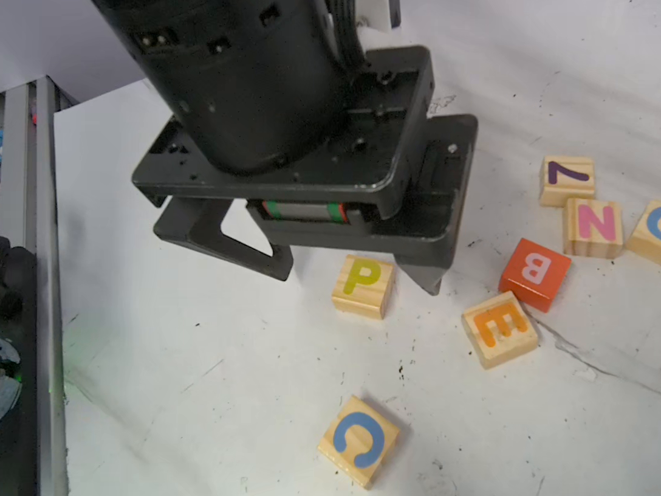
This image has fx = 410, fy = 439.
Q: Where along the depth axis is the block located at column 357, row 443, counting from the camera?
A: 0.196 meters.
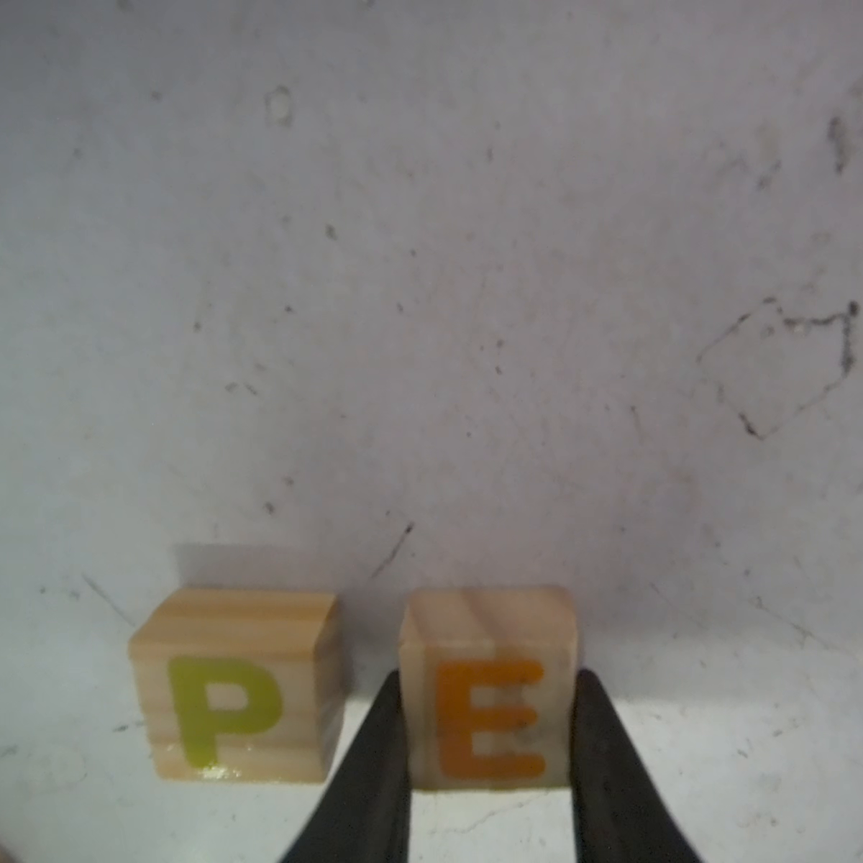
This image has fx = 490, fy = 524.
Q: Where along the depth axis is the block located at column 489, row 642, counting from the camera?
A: 0.080 meters.
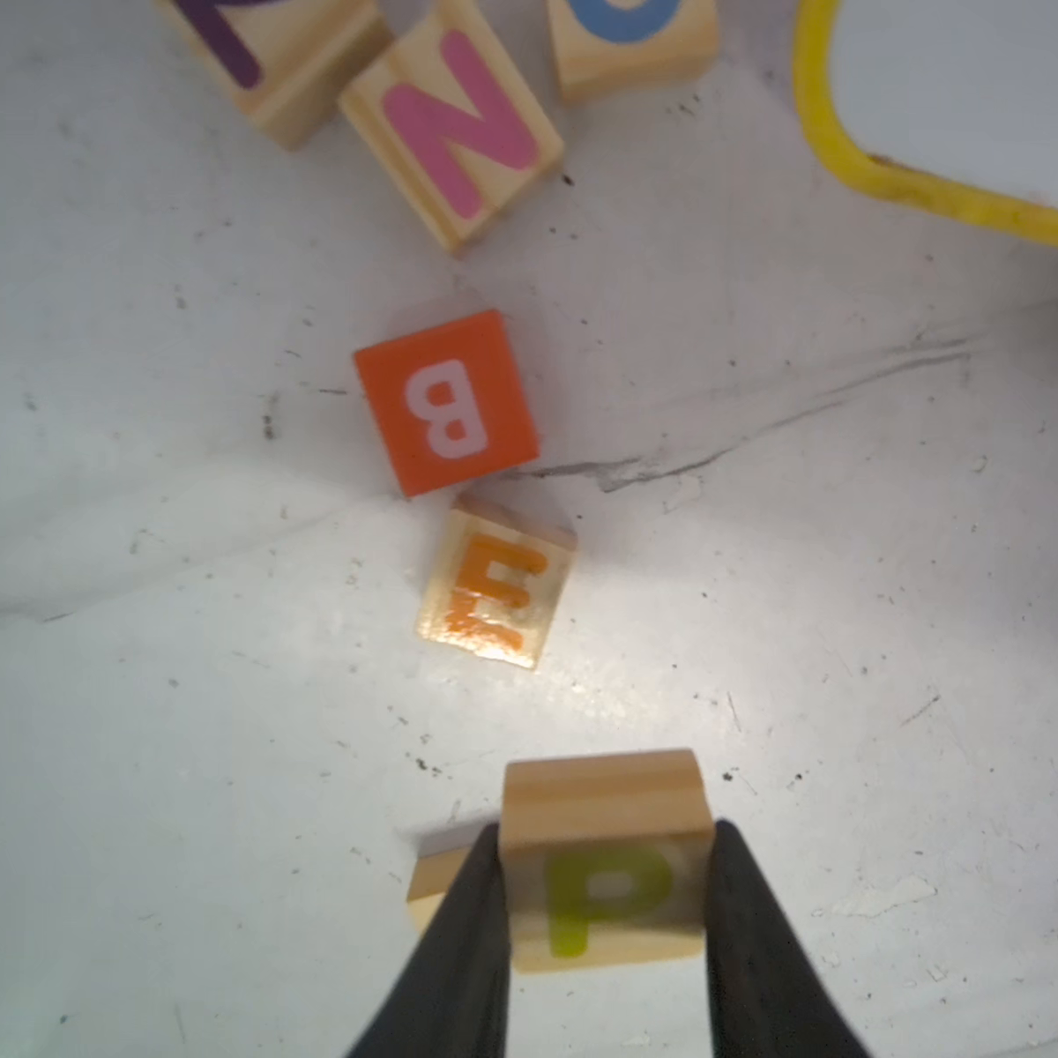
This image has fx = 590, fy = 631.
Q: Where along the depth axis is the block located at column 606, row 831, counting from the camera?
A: 0.084 meters.
